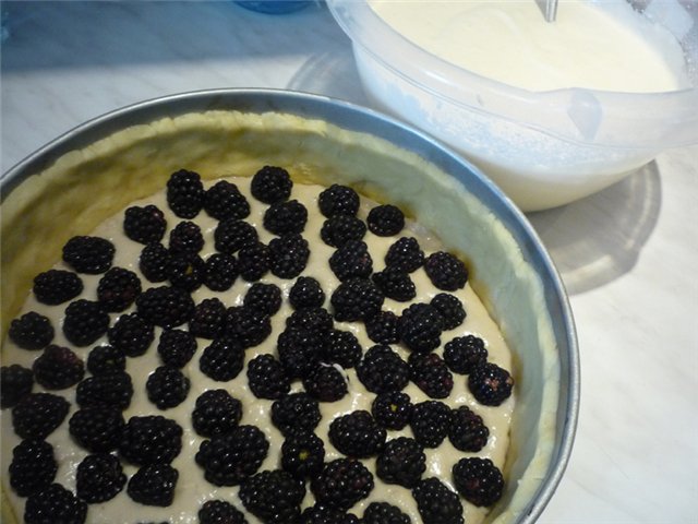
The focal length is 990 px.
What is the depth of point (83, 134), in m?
0.431
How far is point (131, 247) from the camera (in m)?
0.450
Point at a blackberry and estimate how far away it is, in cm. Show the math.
Location: (232, 455)
Endpoints: (204, 469), (266, 439)
Apparent size = √((266 - 204)² + (469 - 439)²) = 69 px
Actual size ≈ 2.7 cm
Depth = focal length × actual size / apparent size = 990 × 2.7 / 69 = 38.7 cm
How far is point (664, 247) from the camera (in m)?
0.498
